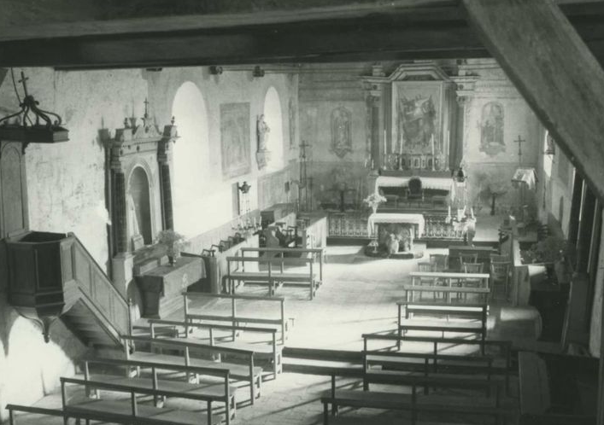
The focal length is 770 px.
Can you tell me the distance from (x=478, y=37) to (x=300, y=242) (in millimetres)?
15840

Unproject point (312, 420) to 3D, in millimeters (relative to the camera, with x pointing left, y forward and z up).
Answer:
(-126, 9440, -2569)

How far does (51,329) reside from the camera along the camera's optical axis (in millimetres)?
10744

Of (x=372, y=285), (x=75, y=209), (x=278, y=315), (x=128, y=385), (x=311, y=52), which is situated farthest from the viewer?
(x=372, y=285)

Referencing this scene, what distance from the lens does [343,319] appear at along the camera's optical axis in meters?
13.4

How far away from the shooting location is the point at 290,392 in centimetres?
1042

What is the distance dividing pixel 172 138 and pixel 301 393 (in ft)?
18.7

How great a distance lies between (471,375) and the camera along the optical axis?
400 inches

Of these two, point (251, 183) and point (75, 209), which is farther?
point (251, 183)

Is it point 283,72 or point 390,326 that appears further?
point 283,72

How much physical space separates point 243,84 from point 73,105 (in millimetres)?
8043

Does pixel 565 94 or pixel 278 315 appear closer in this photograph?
pixel 565 94

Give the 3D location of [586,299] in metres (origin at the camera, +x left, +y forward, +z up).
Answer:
(-3.85, 10.41, -1.19)

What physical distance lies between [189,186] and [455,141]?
988 centimetres

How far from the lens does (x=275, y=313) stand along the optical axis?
1365 centimetres

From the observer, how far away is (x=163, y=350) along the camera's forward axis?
11.6m

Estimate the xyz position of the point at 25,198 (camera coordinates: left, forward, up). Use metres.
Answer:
(3.59, 9.90, 0.18)

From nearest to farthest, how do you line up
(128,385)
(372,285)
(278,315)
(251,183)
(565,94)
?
(565,94) < (128,385) < (278,315) < (372,285) < (251,183)

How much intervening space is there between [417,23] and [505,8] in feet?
5.69

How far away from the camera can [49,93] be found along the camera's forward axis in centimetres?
1059

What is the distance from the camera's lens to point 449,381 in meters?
8.56

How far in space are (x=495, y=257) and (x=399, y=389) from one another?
6.21 m

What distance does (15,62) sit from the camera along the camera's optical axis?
537 cm
